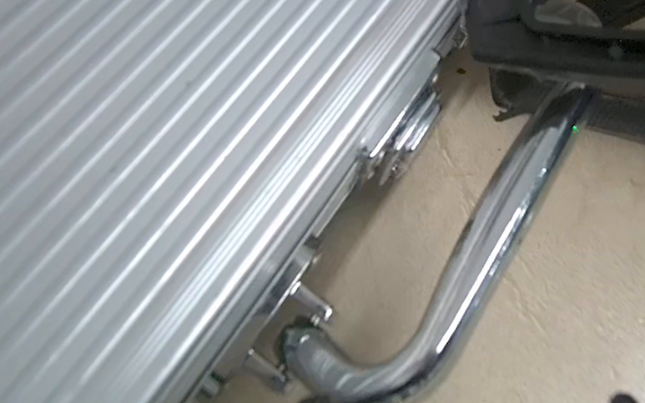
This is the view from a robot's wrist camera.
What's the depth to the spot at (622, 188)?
About 6.1 in

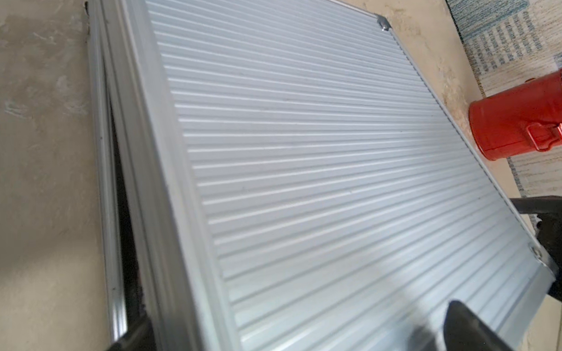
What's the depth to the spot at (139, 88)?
About 3.5 in

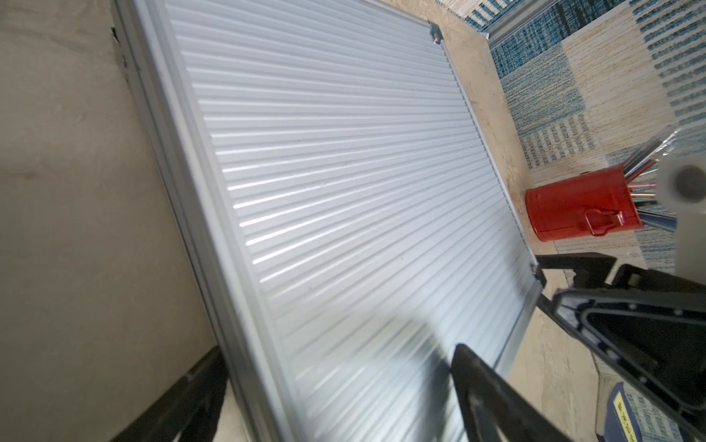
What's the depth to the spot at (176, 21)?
About 2.9 in

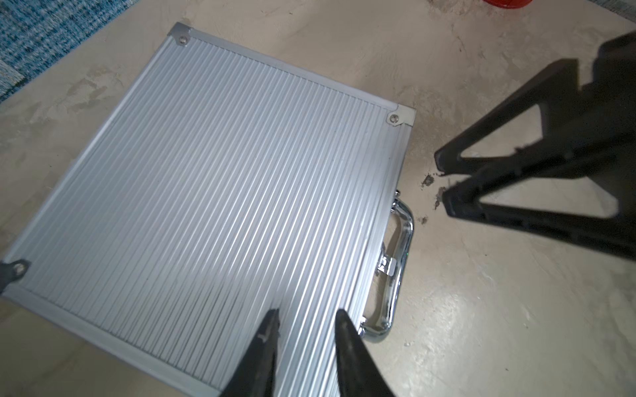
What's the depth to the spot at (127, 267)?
About 4.9 in

